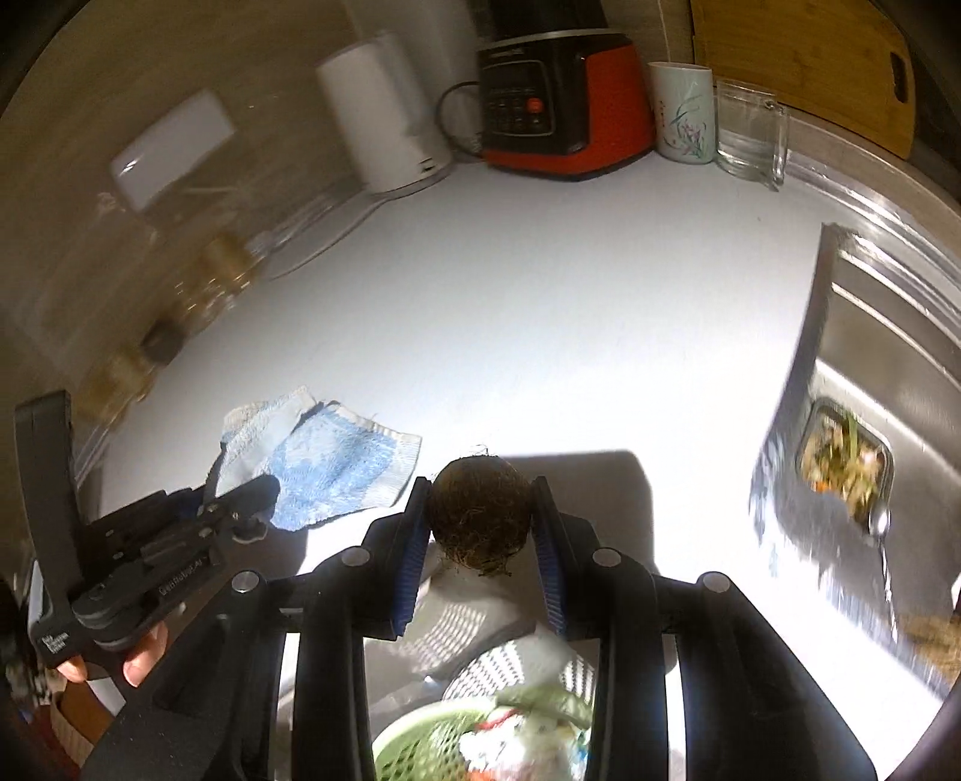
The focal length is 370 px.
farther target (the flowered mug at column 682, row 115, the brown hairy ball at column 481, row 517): the flowered mug
